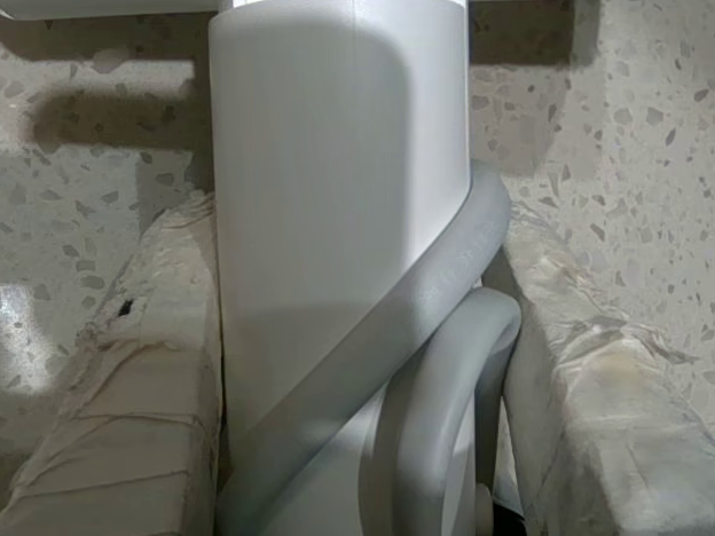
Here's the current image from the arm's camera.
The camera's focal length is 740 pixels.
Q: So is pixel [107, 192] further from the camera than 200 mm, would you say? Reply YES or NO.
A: NO
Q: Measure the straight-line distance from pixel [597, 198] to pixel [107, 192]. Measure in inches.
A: 4.2 in
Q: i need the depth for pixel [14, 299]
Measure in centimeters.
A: 12.1 cm
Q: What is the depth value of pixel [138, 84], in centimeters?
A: 12.9 cm
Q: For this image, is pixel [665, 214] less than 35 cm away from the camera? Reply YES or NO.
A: YES
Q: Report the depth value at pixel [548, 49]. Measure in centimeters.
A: 16.4 cm
